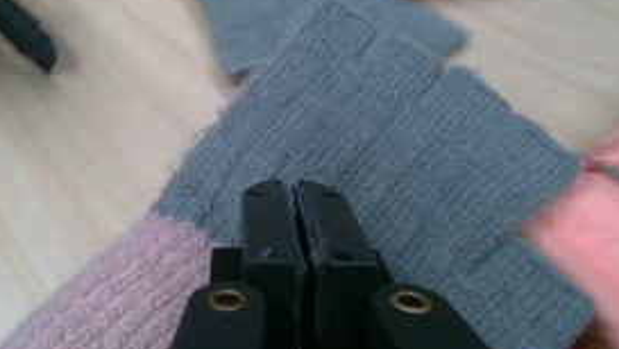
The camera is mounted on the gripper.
Operator: So how far away from us is point [450, 19] in this picture (cm)?
Robot: 26.9 cm
Operator: Would point [511, 309] be farther from the viewpoint than the grey-and-pink knit glove @ [372, 159]? Answer yes or no.
Robot: no
Operator: Along the viewing direction, how far away is point [590, 307] (cm)?
Robot: 13.1 cm
Operator: Give the depth of point [452, 44] relative to the camera. (Unit: cm)
Robot: 25.2 cm
Operator: Quick one: point [119, 7] nearer the lens than point [450, 273]? Answer yes or no.
Robot: no
Operator: Estimate the camera's range to point [450, 316]. (Unit: cm)
Robot: 6.9 cm
Operator: need distance point [590, 307] to the grey-and-pink knit glove @ [372, 159]
(Unit: cm)
Robot: 6.7 cm
